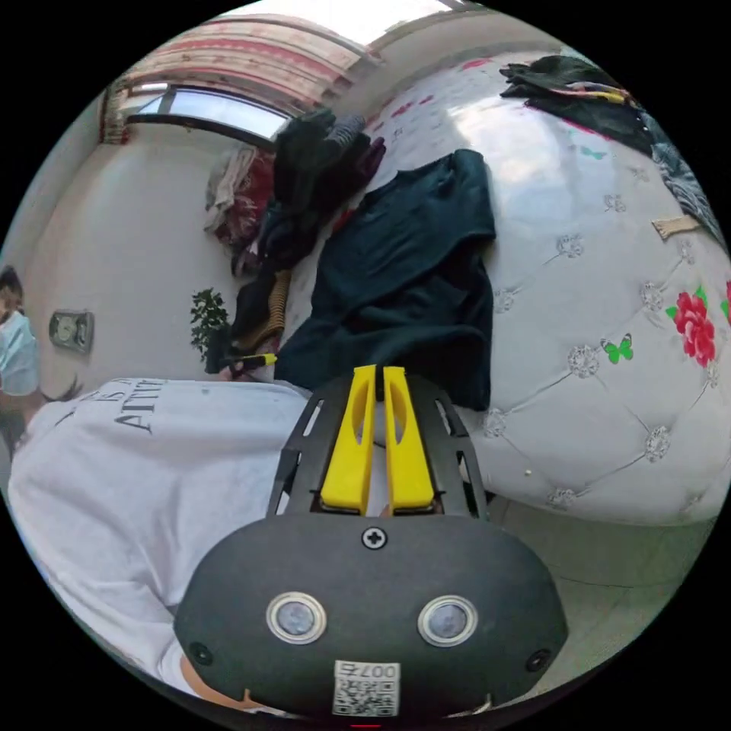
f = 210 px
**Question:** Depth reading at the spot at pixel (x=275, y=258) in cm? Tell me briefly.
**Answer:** Estimated at 107 cm.

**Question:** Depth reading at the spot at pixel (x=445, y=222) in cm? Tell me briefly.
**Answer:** Approximately 36 cm.

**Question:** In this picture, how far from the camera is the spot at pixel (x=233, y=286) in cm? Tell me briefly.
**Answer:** Close to 167 cm.

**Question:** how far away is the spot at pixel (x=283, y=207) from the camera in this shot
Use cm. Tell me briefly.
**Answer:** The spot at pixel (x=283, y=207) sits about 79 cm away.

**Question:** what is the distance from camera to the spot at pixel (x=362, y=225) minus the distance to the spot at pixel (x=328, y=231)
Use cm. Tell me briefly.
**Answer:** Around -24 cm, I think.

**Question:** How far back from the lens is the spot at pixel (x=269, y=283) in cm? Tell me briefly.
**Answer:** Roughly 104 cm.

